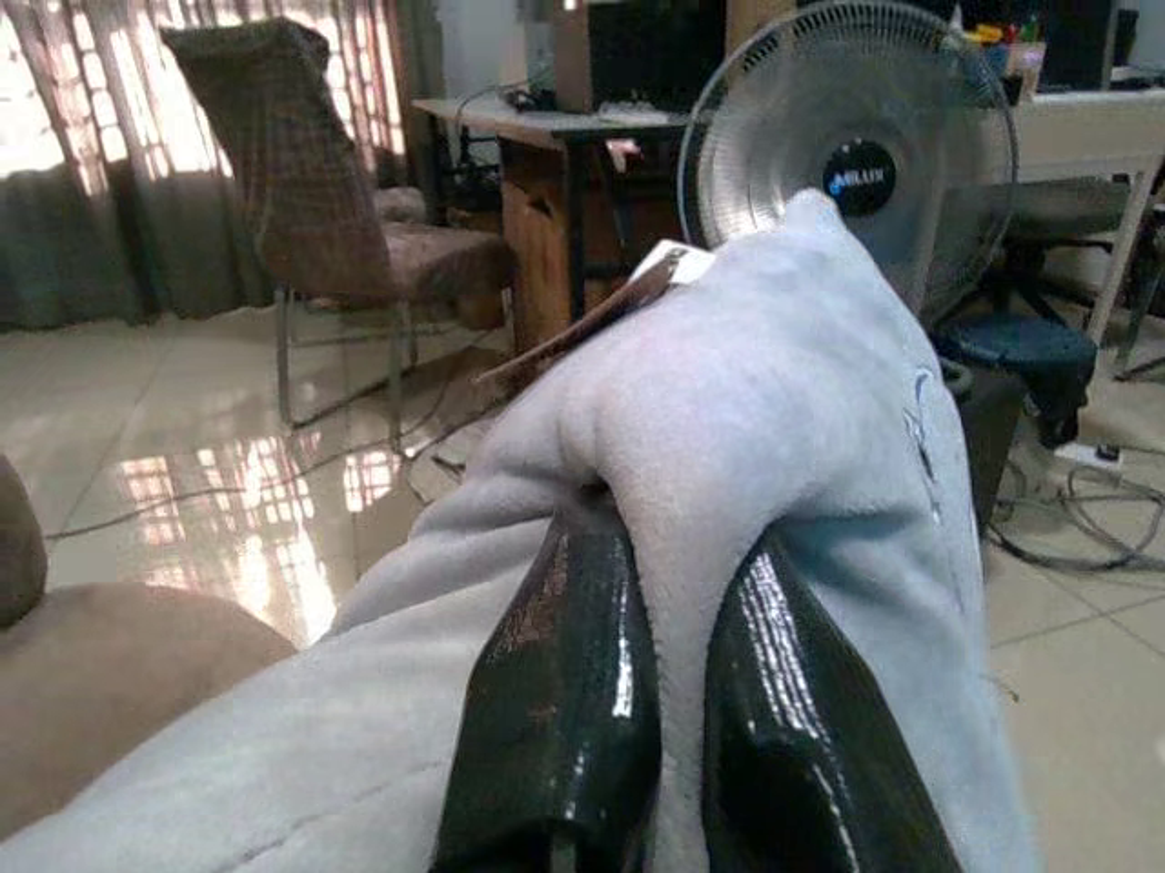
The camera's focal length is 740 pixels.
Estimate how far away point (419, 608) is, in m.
0.121
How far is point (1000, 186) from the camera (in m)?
0.967
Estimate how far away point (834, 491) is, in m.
0.089
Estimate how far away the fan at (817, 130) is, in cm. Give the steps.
Real size ≈ 43.2 cm
Edges: (703, 92), (1012, 196)
Apparent size = √((1012 - 703)² + (196 - 92)²) = 326 px
Distance = focal length · real size / apparent size = 740 · 43.2 / 326 = 98.1 cm
